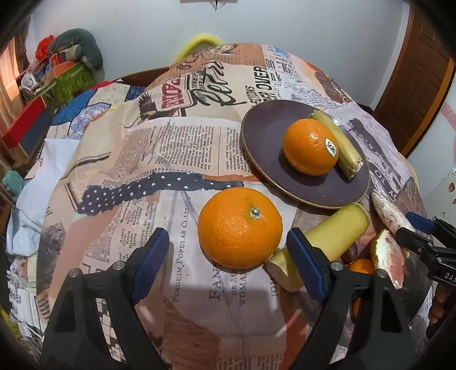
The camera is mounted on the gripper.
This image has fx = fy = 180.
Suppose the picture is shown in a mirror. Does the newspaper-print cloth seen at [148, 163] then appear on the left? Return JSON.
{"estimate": "no"}
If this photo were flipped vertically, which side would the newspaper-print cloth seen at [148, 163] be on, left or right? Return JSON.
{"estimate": "left"}
